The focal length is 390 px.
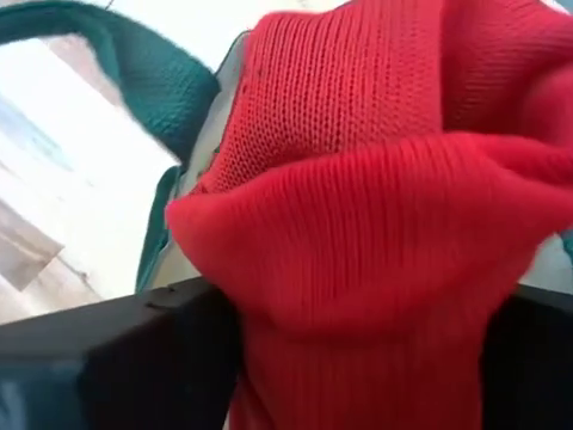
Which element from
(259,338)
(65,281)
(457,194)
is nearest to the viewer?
(457,194)

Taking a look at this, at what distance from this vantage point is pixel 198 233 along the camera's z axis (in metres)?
0.08

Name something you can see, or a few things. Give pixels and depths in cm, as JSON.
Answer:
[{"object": "red glove", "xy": [402, 179], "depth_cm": 6.2}]

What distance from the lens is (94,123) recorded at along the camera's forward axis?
0.908 ft

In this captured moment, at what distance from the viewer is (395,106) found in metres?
0.07

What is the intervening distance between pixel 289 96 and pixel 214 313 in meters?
0.05

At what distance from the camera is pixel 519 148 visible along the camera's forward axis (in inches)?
2.56

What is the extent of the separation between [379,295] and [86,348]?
45mm

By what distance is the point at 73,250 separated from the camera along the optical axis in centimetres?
26.5

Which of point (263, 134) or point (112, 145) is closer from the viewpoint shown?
point (263, 134)

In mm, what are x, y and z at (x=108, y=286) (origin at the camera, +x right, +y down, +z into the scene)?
(-117, 47, 261)

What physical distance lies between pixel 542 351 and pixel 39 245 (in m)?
0.29

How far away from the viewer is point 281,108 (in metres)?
0.07

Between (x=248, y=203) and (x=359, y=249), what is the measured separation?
0.02 metres

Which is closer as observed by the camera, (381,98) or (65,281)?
(381,98)

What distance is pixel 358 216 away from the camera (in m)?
0.07

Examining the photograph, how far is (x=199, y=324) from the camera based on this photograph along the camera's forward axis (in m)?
0.07

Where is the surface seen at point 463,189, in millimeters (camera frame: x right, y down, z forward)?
(28, -4, 61)
